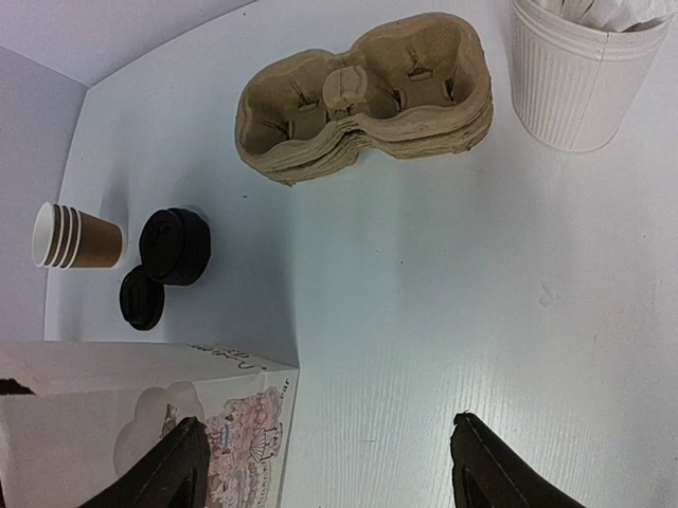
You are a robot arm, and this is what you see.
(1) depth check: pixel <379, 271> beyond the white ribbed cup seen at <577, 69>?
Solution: Yes.
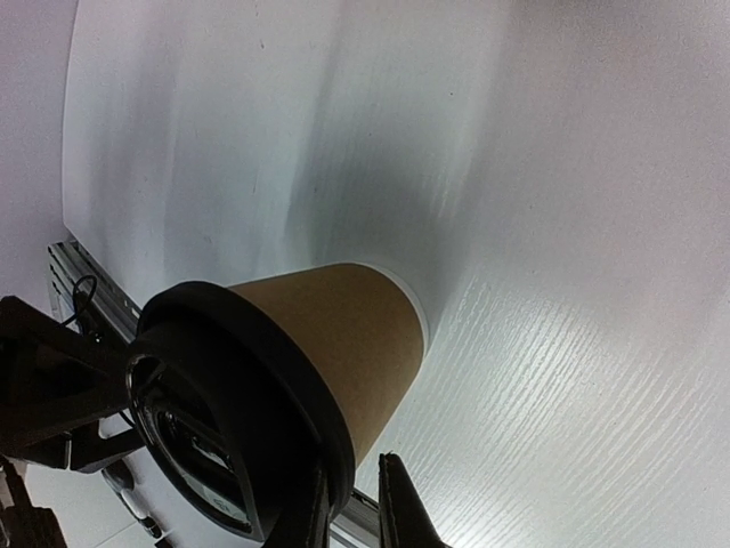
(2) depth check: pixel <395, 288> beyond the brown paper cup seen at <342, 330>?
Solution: Yes.
